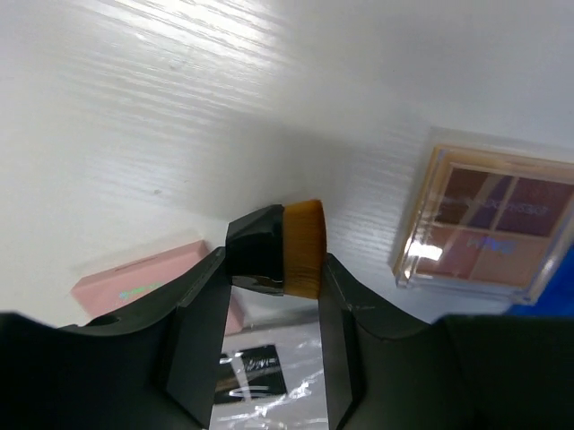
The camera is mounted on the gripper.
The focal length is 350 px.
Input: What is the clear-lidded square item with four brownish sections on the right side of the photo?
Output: a makeup palette
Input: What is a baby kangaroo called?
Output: a joey
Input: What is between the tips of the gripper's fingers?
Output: a black and orange-brown object
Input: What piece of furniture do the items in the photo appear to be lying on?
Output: table
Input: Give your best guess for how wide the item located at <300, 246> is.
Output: About 3.9 cm.
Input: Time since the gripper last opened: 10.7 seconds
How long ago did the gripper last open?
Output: 10.7 seconds
